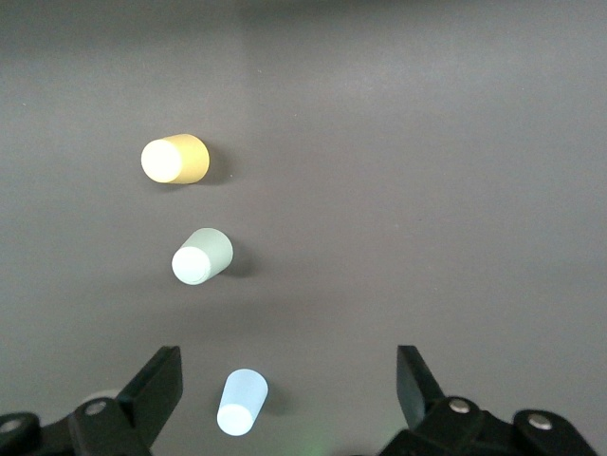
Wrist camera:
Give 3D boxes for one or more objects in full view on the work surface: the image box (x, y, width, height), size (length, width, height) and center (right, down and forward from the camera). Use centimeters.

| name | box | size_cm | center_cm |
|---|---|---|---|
| yellow cylinder | [141, 134, 69, 50] | [6.7, 6.7, 8.4] | [-17.7, -10.1, 52.6] |
| pale green cylinder | [172, 228, 61, 57] | [6.4, 6.3, 9.1] | [-14.8, 3.7, 55.2] |
| light blue cylinder | [217, 369, 51, 67] | [6.5, 5.9, 9.1] | [-9.8, 27.9, 60.3] |

